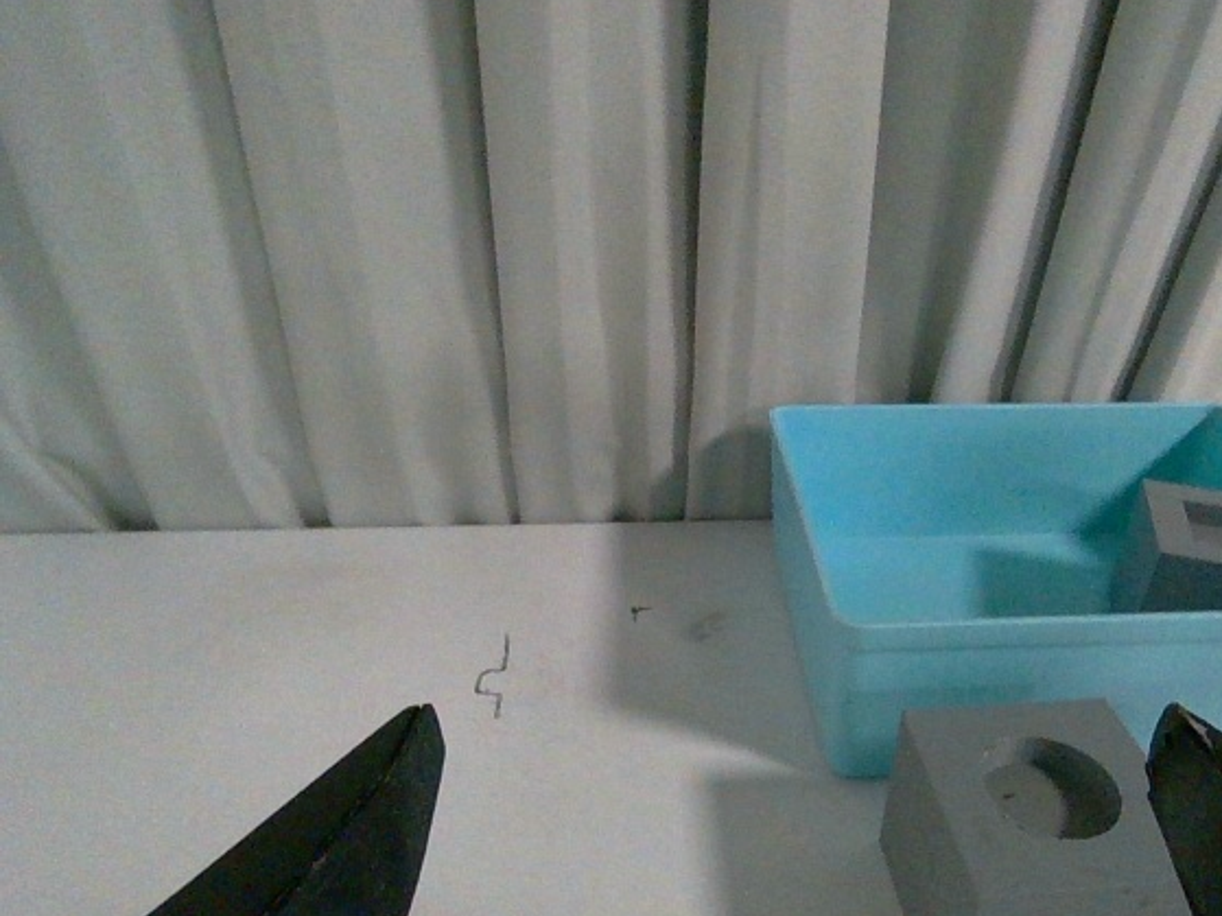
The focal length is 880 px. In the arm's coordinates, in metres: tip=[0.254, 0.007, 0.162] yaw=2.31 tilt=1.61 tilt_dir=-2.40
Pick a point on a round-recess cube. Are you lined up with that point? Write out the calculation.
Round-recess cube: pixel (1041, 893)
Where the gripper would land if lowered straight down: below the image
Gap right in the image ≈ 0.109 m
Gap up in the image ≈ 0.115 m
Image right, in the arm's axes = (cos(yaw), sin(yaw)) = (cos(2.31), sin(2.31)) = (-0.674, 0.739)
Image up, in the arm's axes = (-sin(yaw), cos(yaw)) = (-0.739, -0.674)
Move = gap right × image right + gap up × image up = 0.109 × (-0.674, 0.739) + 0.115 × (-0.739, -0.674) = (-0.158, 0.003) m
New position = tip + move = (0.254, 0.007) + (-0.158, 0.003) = (0.096, 0.010) m
Distance to move = √((-0.158)² + 0.003²) = 0.158 m
Lined up (within 0.02 m)? 0.158 ≥ 0.02, so no
